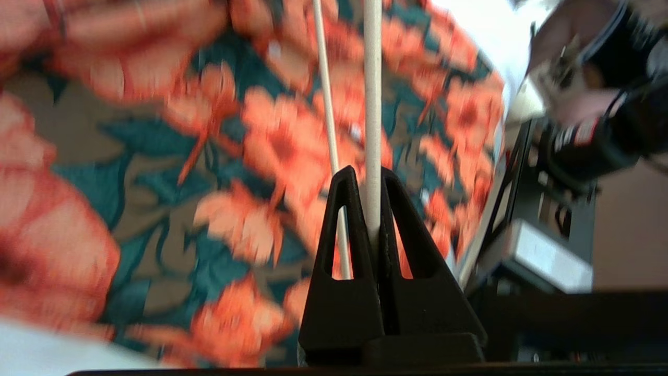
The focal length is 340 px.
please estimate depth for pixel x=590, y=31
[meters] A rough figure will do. Somewhere near 1.33 m.
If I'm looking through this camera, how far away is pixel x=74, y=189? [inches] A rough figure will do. 8 in.
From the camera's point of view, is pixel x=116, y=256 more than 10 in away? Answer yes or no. No.
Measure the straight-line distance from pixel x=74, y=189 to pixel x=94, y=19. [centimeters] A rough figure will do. About 11 cm apart.
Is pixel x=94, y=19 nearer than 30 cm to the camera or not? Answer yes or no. Yes.
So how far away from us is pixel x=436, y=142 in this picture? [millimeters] Approximately 394 mm.
